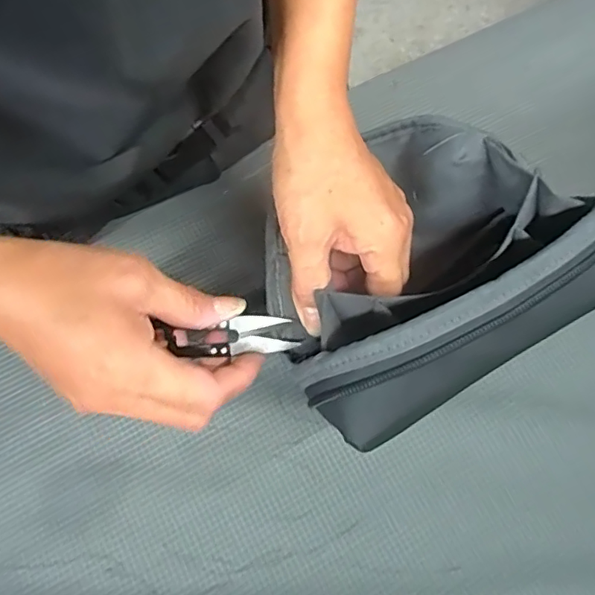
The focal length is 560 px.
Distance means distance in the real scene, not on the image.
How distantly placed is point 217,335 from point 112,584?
14.2 cm

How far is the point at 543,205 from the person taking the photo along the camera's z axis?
0.867 ft

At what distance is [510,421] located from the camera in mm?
327

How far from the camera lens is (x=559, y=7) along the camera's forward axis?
0.42 meters

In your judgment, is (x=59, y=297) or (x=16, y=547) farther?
(x=16, y=547)

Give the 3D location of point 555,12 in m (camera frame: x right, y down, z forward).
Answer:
(0.213, -0.236, 0.424)

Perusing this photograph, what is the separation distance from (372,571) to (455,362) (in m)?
0.15

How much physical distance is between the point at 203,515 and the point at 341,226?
0.18 meters

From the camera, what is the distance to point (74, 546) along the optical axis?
328mm

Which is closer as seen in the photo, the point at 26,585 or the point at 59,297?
the point at 59,297

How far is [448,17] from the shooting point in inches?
57.62

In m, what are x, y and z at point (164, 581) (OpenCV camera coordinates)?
(-0.068, 0.148, 0.318)

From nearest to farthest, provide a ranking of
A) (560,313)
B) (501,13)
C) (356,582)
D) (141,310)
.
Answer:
(560,313) → (141,310) → (356,582) → (501,13)

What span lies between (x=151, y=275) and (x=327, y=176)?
0.296ft

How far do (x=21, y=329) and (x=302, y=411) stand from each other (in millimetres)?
157

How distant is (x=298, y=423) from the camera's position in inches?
13.13

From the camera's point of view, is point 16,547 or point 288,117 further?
point 16,547

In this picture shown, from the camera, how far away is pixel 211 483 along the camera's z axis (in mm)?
331

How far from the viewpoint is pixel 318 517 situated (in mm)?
320

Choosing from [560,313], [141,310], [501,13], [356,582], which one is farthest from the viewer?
[501,13]

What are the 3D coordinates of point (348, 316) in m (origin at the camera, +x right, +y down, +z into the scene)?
(0.025, 0.008, 0.264)

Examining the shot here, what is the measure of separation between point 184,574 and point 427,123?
0.912ft

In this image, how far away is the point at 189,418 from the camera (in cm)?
26.8
